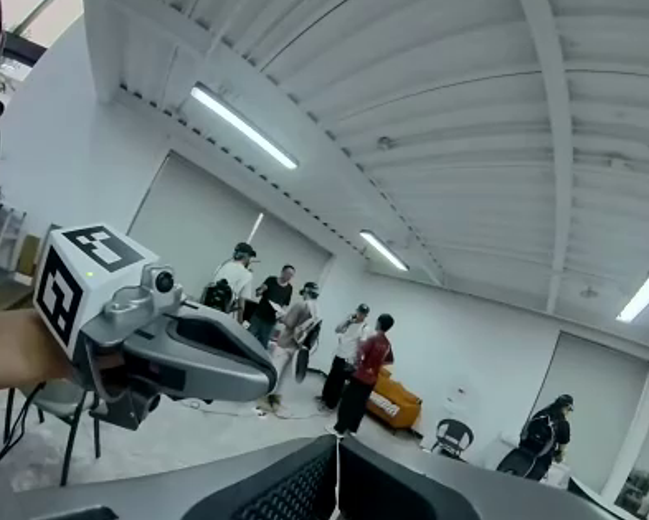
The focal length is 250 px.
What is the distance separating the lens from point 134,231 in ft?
9.873

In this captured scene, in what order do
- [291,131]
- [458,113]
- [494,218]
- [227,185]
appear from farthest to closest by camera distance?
[227,185] > [291,131] > [494,218] > [458,113]

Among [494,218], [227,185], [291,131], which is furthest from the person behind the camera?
[227,185]

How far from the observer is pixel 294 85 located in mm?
1832

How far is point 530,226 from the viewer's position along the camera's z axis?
1.907 meters

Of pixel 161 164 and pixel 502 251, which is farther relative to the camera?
pixel 161 164

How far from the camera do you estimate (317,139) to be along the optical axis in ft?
7.742

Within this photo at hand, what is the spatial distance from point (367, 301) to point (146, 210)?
416.0 centimetres

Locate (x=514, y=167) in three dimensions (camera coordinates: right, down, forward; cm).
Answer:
(132.7, -72.2, 151.9)

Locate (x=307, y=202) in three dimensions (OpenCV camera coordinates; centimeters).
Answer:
(-25.9, -91.0, 396.7)

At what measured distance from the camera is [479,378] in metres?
3.070

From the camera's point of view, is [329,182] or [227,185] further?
[227,185]

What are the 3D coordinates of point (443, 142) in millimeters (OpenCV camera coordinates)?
(853, -895, 1713)

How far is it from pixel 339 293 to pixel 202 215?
9.482 ft

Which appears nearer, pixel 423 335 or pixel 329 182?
pixel 329 182

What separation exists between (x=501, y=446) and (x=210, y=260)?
4.819 metres

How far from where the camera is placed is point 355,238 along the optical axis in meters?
4.575

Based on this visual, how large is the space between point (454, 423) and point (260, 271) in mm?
3803

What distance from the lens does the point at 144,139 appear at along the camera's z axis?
9.487 feet

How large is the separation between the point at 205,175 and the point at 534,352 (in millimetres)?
5426

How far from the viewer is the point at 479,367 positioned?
3.153 m

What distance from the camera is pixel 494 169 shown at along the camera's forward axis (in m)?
1.649

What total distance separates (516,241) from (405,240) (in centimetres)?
139.3
